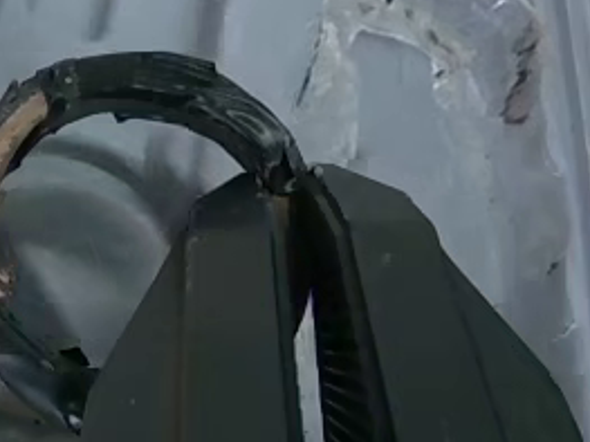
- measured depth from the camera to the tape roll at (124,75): 10.3 cm.
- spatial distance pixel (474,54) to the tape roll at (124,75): 9.4 cm.
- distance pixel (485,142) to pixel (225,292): 10.8 cm.
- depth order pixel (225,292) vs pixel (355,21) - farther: Pixel (355,21).
